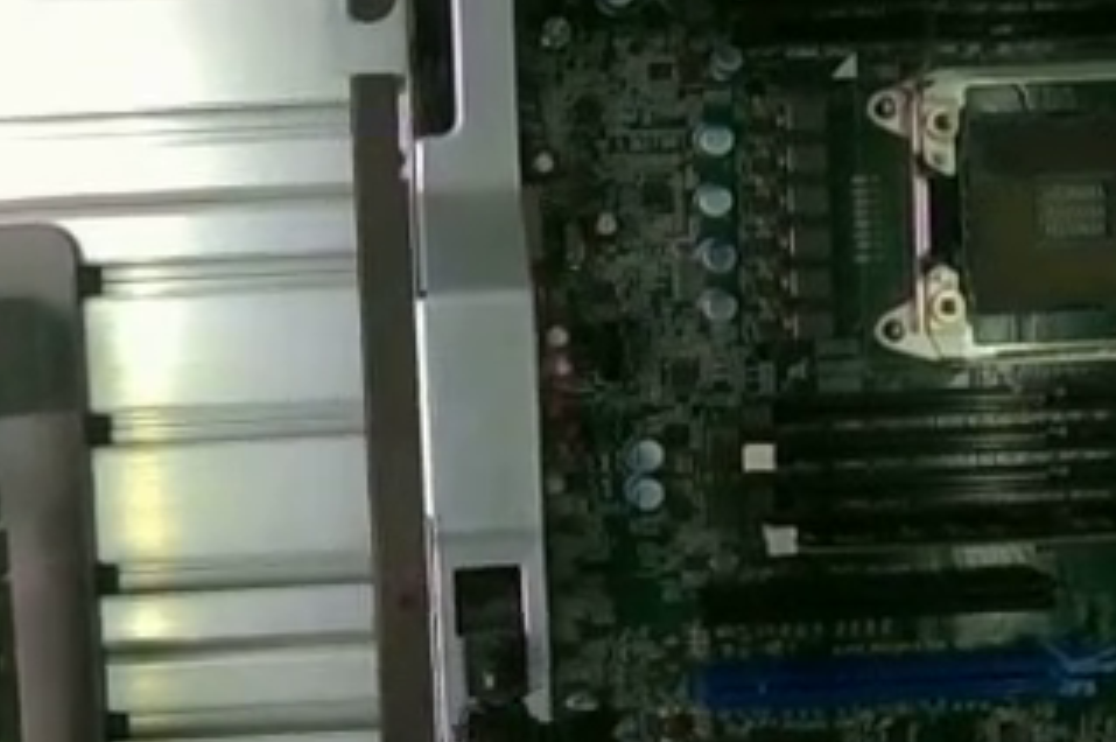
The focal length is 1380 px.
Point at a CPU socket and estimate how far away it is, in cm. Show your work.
Location: (1072, 183)
Edges: (1055, 68), (1064, 355)
Apparent span = √((1064 − 1055)² + (355 − 68)²) = 287 px
Physical span ≈ 7.3 cm
Distance from the camera = focal length × physical span ÷ apparent span = 1380 × 7.3 ÷ 287 = 35.1 cm
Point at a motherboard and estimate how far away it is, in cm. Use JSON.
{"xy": [1065, 288], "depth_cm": 34.7}
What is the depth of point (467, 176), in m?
0.212
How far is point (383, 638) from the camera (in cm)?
35.3
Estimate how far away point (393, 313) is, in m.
0.347
